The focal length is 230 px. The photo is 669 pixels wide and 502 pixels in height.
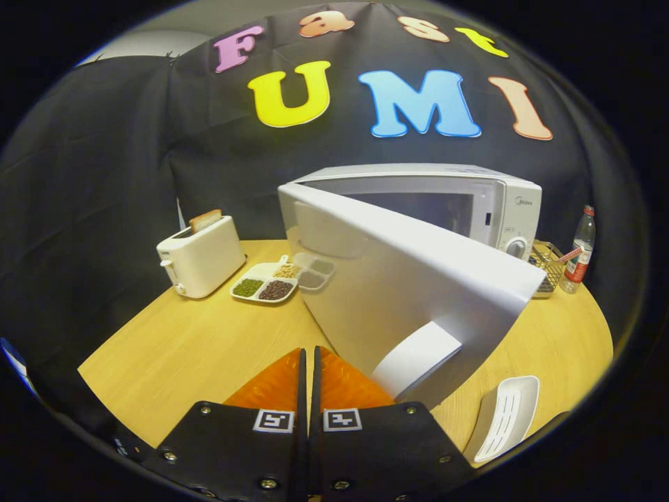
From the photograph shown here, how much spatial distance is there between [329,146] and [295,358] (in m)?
0.732

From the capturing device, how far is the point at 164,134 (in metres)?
0.670

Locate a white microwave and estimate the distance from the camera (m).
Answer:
(488, 203), 0.286 m

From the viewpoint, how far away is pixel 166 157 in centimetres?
72.7

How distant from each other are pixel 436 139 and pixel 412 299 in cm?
68.6

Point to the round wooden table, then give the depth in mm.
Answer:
[195, 349], 316 mm

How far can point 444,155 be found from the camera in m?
0.597

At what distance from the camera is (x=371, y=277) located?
0.534ft

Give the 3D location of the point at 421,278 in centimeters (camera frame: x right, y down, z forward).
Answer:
(4.7, 1.6, 11.5)

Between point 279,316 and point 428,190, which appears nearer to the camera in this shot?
point 428,190

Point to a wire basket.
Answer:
[546,268]

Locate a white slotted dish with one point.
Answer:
[505, 417]

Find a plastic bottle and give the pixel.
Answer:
[580, 257]

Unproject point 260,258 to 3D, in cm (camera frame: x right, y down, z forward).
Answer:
(-22.5, 2.5, 66.7)

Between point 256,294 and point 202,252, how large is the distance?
174mm

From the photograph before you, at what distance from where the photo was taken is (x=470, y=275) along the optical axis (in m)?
0.089

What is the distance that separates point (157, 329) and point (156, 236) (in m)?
0.588

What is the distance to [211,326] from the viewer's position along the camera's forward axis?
0.380 meters

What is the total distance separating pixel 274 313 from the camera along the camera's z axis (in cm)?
41.0

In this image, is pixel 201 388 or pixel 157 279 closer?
pixel 201 388

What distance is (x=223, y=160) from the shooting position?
29.38 inches

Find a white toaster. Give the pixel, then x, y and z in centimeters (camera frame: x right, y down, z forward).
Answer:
(201,260), at (-30.5, 2.2, 46.1)

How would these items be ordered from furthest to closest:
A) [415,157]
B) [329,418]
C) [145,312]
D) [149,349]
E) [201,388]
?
[415,157] > [145,312] > [149,349] > [201,388] > [329,418]
